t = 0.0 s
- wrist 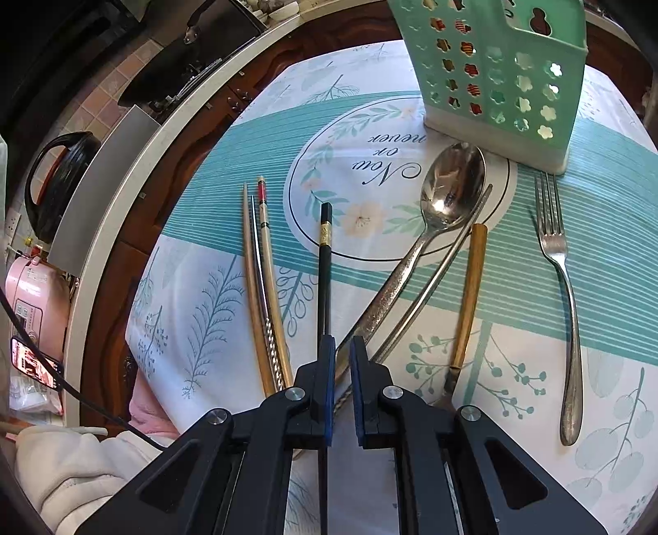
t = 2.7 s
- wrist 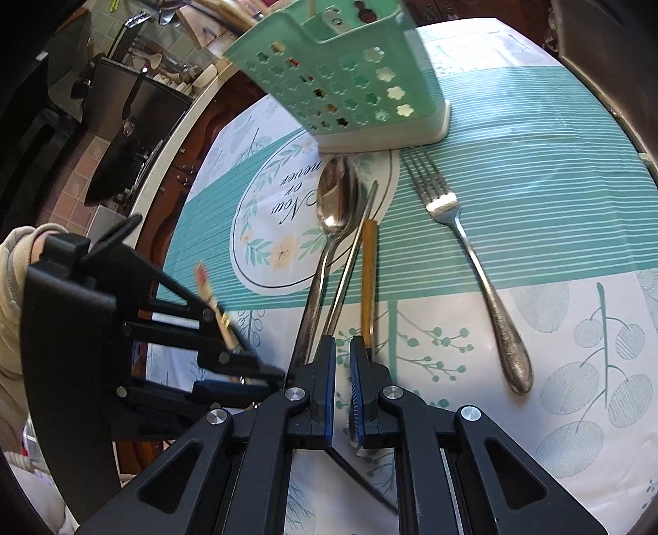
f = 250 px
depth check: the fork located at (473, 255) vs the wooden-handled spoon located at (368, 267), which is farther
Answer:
The wooden-handled spoon
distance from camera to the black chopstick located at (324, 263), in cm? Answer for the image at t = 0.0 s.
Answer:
17.3 centimetres
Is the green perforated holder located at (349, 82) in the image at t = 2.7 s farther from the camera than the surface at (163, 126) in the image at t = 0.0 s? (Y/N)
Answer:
N
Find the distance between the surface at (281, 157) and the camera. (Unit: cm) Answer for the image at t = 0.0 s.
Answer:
25.2 centimetres
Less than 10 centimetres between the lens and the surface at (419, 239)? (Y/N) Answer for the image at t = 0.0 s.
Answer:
N
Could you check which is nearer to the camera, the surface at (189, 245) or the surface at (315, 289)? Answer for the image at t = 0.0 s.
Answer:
The surface at (315, 289)
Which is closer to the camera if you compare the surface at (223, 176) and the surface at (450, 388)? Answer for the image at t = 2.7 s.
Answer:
The surface at (450, 388)
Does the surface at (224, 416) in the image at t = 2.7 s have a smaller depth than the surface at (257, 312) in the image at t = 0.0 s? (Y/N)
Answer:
Y
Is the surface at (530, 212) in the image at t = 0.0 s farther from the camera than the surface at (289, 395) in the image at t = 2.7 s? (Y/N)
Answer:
Y
